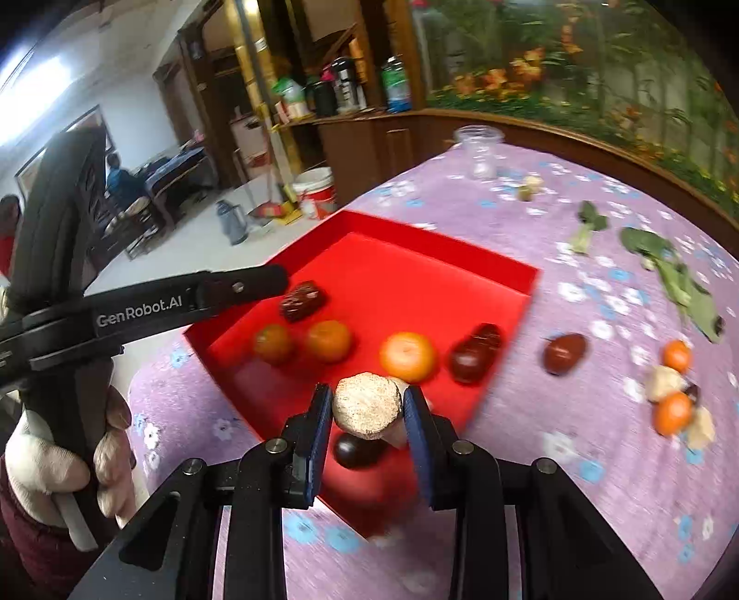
- Give a pixel on a dark red fruit, and its distance along the optical axis in cm.
- (564, 353), 16.2cm
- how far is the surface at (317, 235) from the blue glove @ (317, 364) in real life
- I don't see any blue glove in this image.
